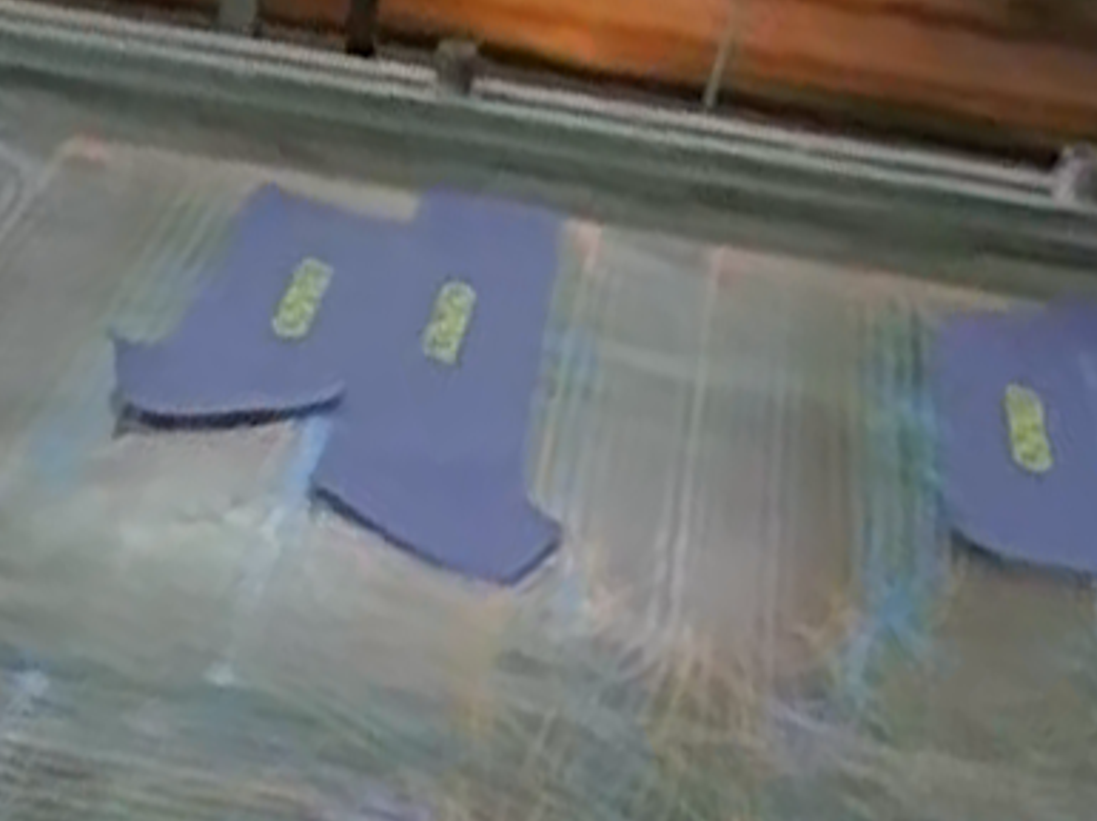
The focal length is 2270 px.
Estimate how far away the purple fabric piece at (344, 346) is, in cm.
112.2
